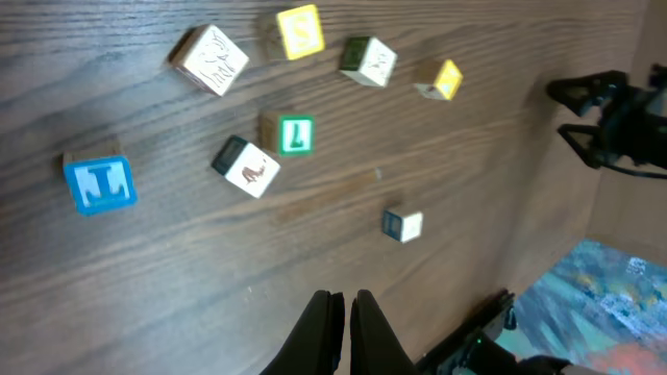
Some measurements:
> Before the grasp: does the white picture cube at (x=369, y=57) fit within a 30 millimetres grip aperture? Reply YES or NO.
NO
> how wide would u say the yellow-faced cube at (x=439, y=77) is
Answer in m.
Approx. 0.05 metres
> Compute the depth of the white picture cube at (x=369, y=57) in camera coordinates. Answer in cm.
Approx. 27 centimetres
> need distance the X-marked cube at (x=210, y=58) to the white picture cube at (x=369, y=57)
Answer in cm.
Approx. 13 centimetres
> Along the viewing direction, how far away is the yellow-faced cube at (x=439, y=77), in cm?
Approx. 33 centimetres
